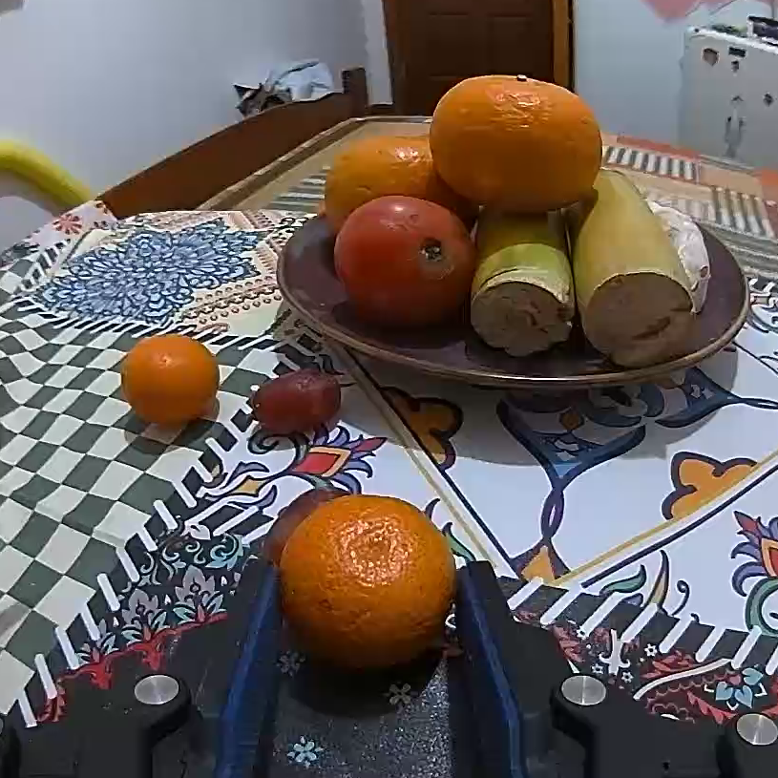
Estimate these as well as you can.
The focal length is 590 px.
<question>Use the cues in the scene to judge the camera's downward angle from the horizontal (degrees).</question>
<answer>36</answer>
